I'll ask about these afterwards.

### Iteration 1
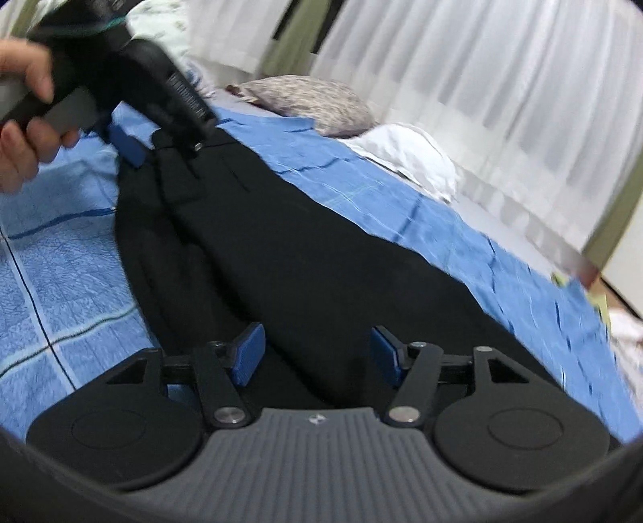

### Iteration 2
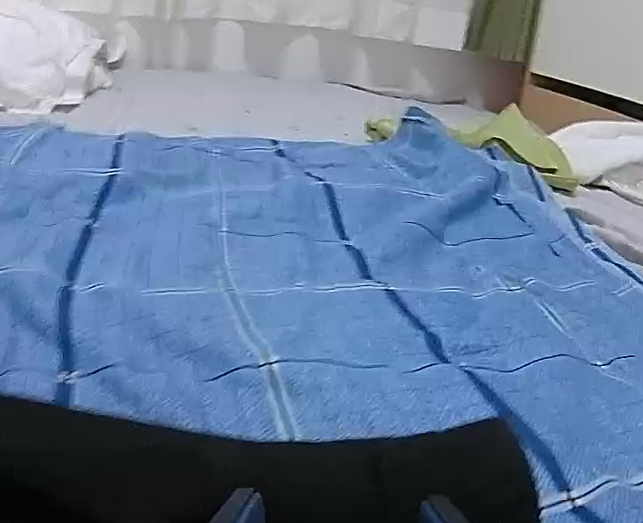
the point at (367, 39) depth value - 172.4 centimetres
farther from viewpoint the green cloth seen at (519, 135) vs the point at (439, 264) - The green cloth seen at (519, 135)
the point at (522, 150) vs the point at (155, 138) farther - The point at (522, 150)
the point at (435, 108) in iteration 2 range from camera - 160.7 centimetres
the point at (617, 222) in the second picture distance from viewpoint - 69.1 centimetres
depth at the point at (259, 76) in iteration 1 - 165.2 centimetres
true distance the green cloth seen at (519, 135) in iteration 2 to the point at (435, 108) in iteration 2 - 75.8 centimetres
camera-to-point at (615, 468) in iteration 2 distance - 27.5 centimetres
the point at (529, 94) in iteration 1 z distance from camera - 117.5 centimetres
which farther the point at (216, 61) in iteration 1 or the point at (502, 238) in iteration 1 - The point at (216, 61) in iteration 1
